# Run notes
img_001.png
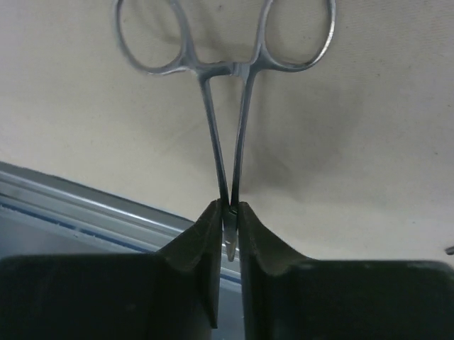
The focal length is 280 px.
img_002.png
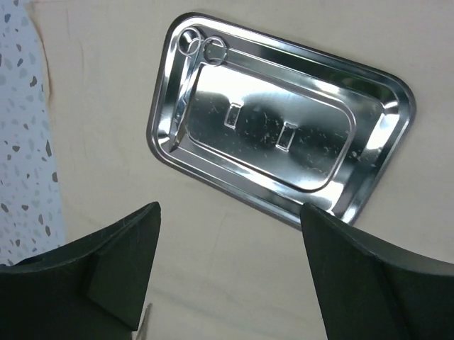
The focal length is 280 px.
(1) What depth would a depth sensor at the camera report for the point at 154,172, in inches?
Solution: approximately 13.8 inches
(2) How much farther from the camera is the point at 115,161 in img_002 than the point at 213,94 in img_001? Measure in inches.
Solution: 10.0 inches
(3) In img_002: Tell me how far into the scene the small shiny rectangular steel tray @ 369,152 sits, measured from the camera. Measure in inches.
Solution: approximately 9.9 inches
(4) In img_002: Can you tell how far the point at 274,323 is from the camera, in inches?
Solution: approximately 13.6 inches
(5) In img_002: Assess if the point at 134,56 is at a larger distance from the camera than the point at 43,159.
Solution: nope
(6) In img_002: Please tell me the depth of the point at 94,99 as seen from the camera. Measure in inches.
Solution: approximately 14.1 inches
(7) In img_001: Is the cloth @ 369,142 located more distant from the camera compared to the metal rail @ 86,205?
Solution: nope
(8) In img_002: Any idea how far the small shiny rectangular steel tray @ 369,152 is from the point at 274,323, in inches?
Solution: approximately 9.3 inches
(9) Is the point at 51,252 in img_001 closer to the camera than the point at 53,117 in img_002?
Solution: yep
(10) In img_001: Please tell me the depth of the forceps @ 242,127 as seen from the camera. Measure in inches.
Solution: approximately 5.0 inches
